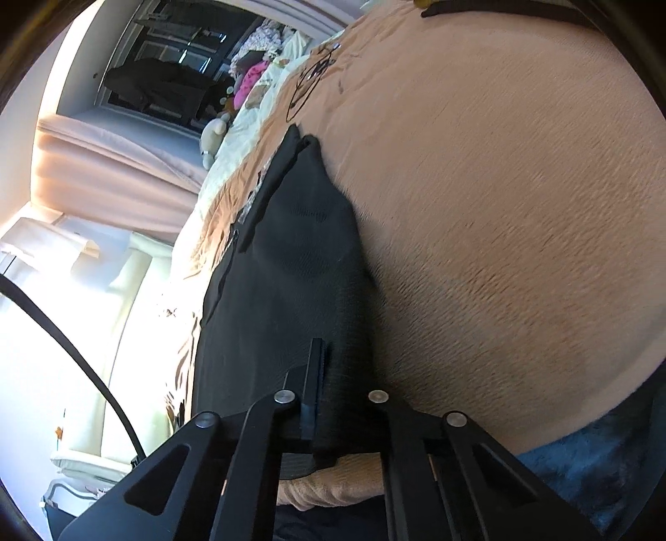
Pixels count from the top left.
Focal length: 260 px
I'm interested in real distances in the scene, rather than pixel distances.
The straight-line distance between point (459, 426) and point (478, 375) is 1 in.
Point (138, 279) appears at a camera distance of 56 in.
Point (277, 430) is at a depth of 3 in.
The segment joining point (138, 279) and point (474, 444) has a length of 76 in.
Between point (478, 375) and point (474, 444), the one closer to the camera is point (474, 444).
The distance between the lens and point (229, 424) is 3 in.
